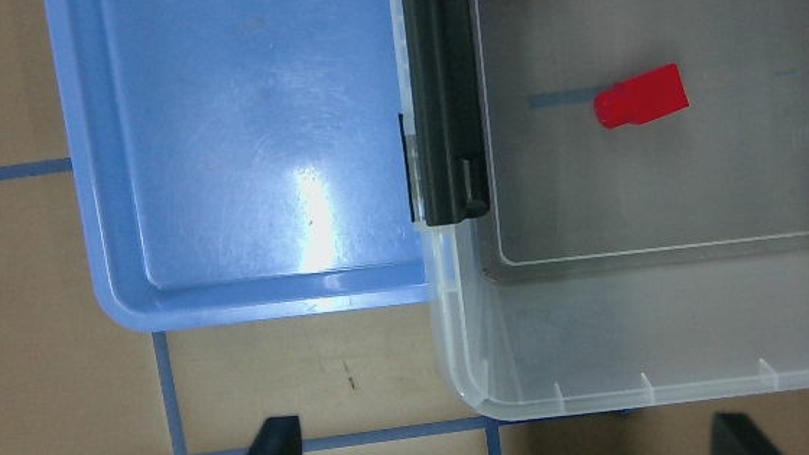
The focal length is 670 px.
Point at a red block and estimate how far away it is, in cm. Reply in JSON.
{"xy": [643, 97], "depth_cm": 44.7}
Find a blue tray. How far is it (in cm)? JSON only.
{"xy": [239, 91], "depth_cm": 47.8}
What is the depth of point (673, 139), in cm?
48.7
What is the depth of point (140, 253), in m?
0.489
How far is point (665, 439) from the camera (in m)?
0.514
